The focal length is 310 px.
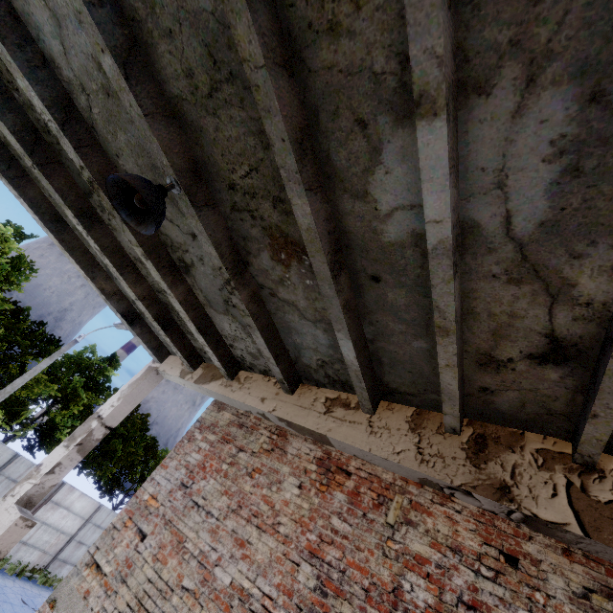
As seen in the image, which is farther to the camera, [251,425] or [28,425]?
[28,425]

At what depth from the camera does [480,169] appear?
6.51 ft

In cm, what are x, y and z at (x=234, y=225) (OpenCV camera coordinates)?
(-77, -87, 328)

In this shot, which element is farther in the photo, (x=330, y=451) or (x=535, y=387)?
(x=330, y=451)

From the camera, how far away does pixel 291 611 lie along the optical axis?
10.8 ft

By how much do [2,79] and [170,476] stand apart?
224 inches

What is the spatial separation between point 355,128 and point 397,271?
1.21 meters

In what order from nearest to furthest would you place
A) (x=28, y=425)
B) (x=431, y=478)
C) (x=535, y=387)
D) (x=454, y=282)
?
(x=454, y=282), (x=535, y=387), (x=431, y=478), (x=28, y=425)

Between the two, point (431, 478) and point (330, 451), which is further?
point (330, 451)

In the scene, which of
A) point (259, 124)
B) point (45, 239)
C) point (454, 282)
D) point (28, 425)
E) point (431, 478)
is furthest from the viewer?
point (45, 239)

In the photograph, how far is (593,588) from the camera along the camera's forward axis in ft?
9.12

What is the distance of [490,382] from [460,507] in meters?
1.62

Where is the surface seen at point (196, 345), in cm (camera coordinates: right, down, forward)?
(-203, 72, 568)

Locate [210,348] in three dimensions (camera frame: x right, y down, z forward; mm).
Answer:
(-1521, 658, 4844)

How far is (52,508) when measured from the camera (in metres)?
16.2

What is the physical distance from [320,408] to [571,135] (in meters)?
3.74

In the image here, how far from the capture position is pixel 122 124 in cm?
306

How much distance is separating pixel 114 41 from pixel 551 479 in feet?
17.2

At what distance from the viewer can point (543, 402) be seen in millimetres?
2982

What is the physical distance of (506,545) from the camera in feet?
10.4

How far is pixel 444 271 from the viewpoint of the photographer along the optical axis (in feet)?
7.35

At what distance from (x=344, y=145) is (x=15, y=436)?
81.5 feet

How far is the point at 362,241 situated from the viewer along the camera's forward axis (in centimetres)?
272
